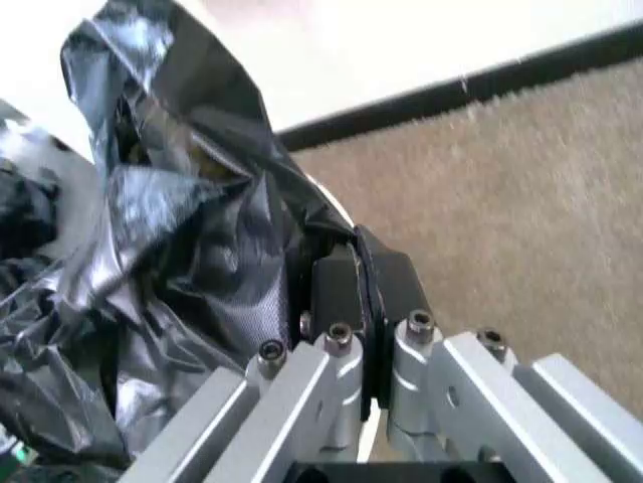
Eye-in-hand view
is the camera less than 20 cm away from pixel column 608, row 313 No.
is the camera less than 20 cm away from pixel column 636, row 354 No.
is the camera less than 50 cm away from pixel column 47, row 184 No.
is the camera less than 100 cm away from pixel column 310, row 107 Yes.
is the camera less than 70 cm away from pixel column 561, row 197 Yes.
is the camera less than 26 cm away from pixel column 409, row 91 No.
